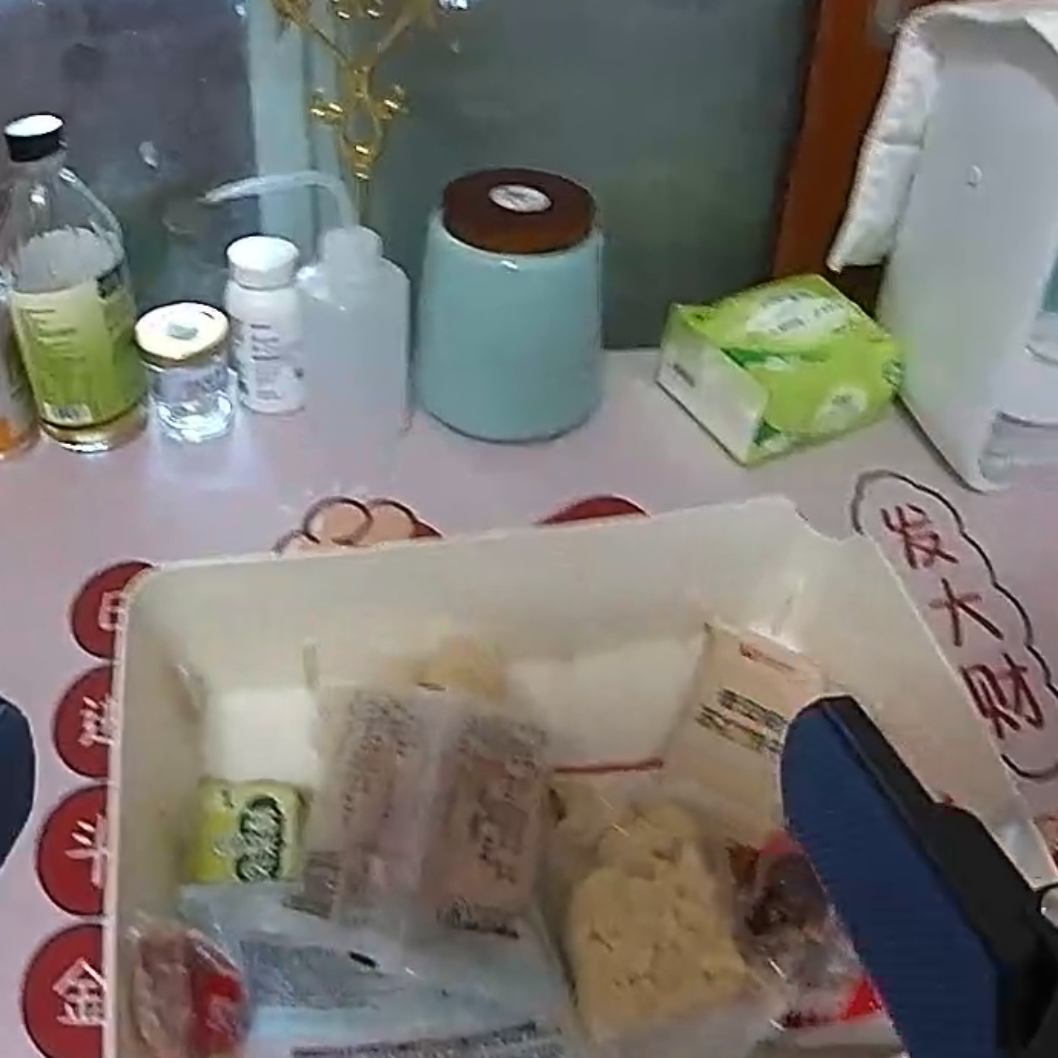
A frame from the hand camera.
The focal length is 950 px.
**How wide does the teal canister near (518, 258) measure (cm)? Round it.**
10 cm

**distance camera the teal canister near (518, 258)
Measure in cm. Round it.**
48 cm

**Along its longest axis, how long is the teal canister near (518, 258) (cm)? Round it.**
16 cm

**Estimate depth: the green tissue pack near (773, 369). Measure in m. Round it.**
0.51 m

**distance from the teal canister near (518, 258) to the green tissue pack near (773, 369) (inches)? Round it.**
6 in

